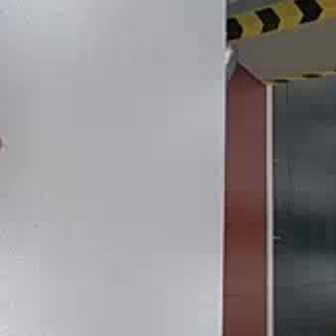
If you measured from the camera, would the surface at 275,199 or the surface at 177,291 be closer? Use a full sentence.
When the surface at 275,199 and the surface at 177,291 are compared by distance to the camera, the closer is the surface at 177,291.
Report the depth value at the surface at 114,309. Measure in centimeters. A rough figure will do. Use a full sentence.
The estimated depth of the surface at 114,309 from the camera is 28 centimeters.
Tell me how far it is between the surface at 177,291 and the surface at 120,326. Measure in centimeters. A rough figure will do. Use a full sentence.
Measured point to point, the surface at 177,291 and the surface at 120,326 are 7 centimeters apart.
